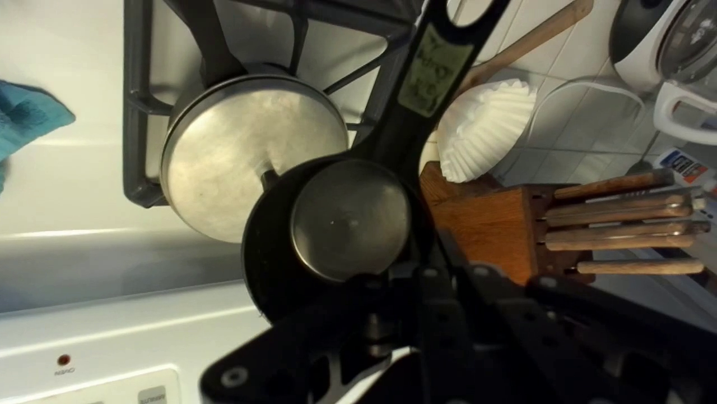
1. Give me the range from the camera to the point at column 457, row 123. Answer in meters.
0.49 m
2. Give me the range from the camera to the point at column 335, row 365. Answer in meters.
0.10 m
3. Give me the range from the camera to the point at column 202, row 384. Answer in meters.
0.08 m
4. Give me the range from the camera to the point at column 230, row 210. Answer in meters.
0.35 m
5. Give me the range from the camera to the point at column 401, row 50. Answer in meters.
0.43 m
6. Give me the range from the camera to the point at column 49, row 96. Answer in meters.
0.32 m
